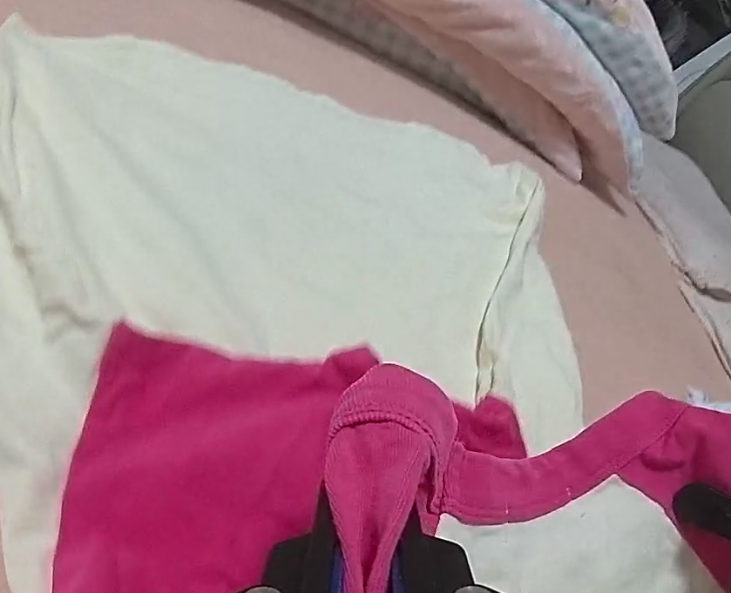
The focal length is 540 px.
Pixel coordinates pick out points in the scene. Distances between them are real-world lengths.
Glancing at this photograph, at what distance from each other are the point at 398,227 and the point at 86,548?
1.064 ft

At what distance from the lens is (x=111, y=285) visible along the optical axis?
0.252 meters

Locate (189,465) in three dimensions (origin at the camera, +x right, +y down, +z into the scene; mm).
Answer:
(-67, 63, 189)

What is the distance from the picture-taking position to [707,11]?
1803mm

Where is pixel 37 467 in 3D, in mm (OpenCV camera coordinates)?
(-124, 61, 167)

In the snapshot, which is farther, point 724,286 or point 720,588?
point 724,286

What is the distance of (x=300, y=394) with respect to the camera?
0.243 m

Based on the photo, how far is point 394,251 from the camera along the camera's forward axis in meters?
0.395

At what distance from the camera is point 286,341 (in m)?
0.286

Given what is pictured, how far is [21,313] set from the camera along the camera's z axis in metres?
0.197

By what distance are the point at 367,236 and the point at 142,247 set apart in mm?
168

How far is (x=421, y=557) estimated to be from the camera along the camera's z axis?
0.087 metres

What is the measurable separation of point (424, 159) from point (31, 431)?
0.438 meters

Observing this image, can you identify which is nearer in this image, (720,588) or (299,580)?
(299,580)

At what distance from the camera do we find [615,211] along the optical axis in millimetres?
797

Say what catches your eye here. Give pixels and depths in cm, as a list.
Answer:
- cream-and-magenta shirt (232, 247): 31.4 cm

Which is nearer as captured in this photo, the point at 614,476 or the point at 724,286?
the point at 614,476

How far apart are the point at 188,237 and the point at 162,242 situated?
0.018 meters
